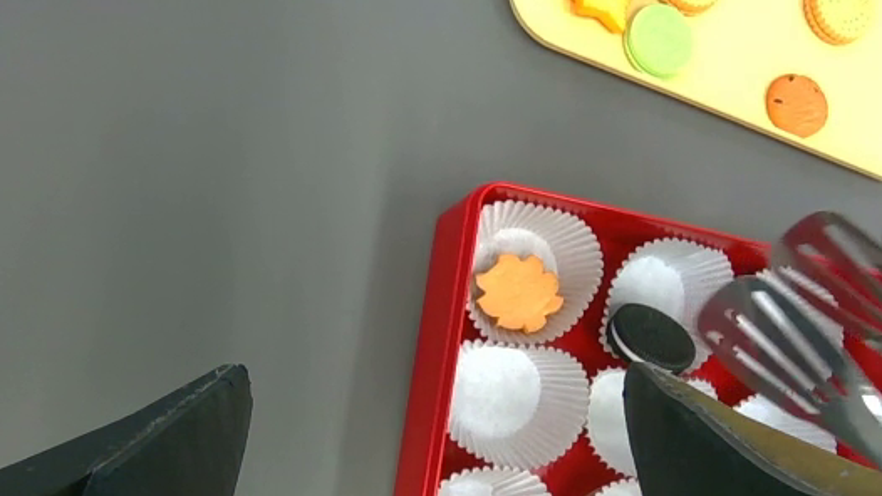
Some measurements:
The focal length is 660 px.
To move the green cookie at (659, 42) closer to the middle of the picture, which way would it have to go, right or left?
left
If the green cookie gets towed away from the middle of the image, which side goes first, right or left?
right
